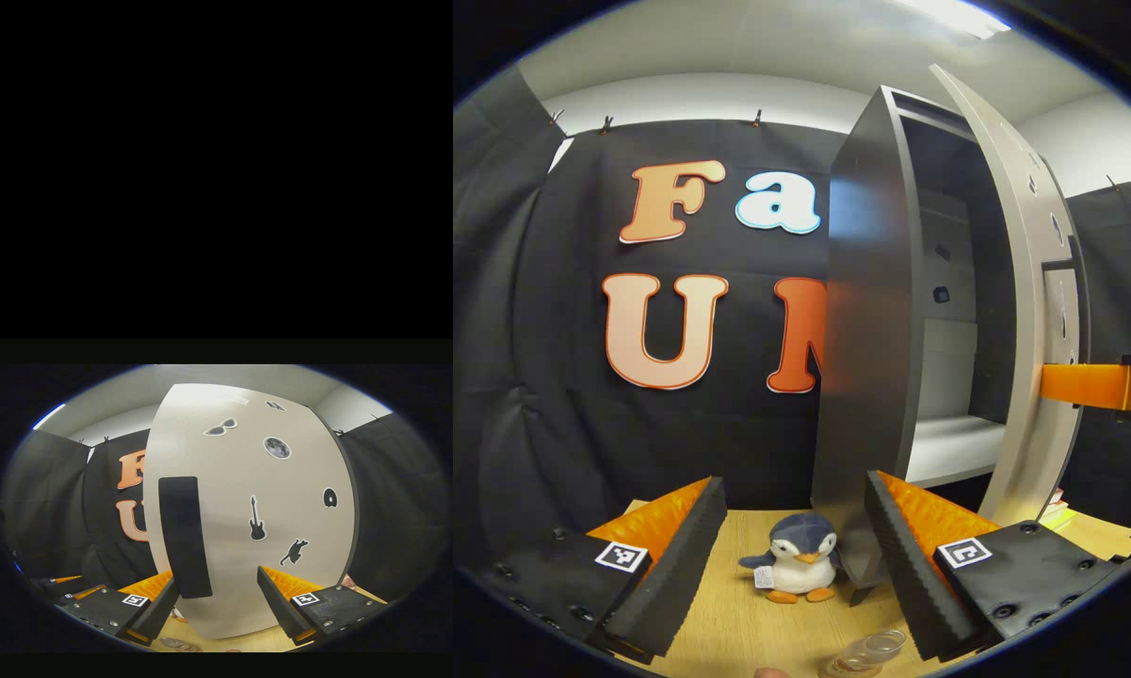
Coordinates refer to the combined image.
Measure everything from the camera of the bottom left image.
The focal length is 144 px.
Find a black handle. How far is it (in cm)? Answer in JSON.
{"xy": [183, 536], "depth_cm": 11.6}
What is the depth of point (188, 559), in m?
0.119
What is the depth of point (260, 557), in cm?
17.1
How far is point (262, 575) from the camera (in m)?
0.131
